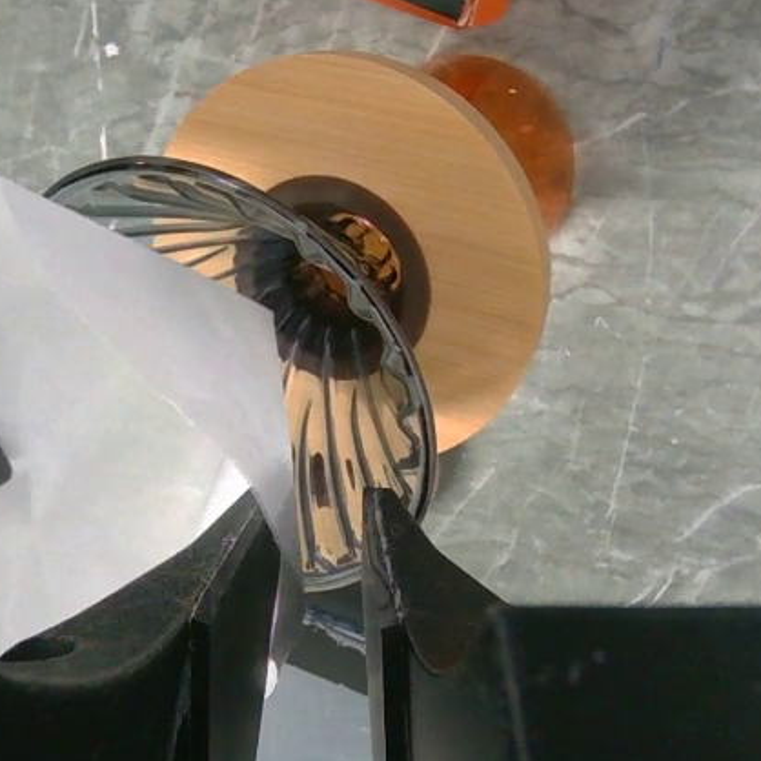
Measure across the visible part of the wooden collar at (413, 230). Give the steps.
True size ≈ 10.5 cm
Opposite edges: (259, 63), (532, 359)
Size in pixels = √((532 - 259)² + (359 - 63)²) = 403 px
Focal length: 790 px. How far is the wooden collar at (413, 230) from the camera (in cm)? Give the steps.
Distance from the camera = focal length × true size / size in pixels = 790 × 10.5 / 403 = 20.6 cm
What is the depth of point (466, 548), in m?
0.435
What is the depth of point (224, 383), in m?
0.147
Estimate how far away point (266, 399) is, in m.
0.152
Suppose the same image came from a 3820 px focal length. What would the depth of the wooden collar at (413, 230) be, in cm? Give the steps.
Distance from the camera = focal length × true size / size in pixels = 3820 × 10.5 / 403 = 99.5 cm
